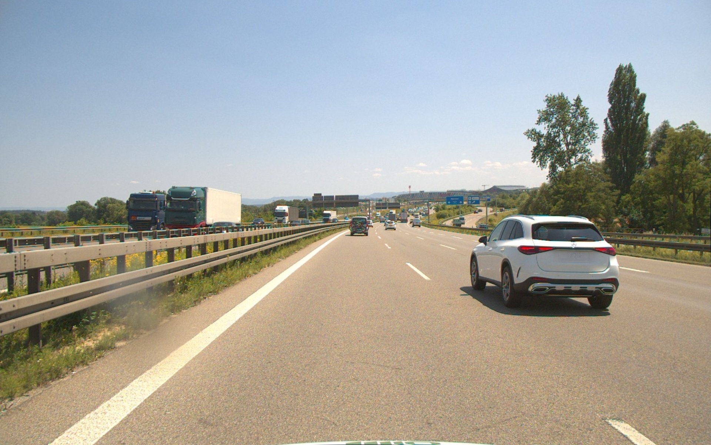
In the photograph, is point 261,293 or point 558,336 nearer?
point 558,336

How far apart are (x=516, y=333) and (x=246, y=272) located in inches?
371

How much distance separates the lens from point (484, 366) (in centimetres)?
635

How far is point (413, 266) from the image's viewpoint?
66.7ft

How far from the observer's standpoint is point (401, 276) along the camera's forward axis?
16.5 meters

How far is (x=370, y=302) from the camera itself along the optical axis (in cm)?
1130

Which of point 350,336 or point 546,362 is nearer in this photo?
point 546,362

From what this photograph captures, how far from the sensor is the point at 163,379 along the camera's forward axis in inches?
223

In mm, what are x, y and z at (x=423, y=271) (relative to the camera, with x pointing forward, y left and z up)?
(18399, -1897, -1532)

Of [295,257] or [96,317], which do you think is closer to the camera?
[96,317]

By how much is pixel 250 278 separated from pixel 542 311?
8.40 metres

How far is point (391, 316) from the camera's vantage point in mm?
9680

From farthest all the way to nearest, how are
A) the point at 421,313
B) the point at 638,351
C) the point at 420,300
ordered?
the point at 420,300
the point at 421,313
the point at 638,351

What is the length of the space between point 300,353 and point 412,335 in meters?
1.82

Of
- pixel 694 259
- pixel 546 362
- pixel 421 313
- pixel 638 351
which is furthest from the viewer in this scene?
pixel 694 259

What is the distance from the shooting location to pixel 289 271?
58.0 ft

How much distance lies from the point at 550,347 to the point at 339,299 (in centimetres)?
505

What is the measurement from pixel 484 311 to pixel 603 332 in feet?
7.48

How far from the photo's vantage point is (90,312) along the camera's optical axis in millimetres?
8095

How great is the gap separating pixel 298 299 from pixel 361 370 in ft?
18.2

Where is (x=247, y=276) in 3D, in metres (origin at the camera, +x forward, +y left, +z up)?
(15.90, 3.04, -1.45)

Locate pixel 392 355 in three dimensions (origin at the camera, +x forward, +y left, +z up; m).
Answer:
(6.87, -0.36, -1.49)

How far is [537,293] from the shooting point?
9338 millimetres
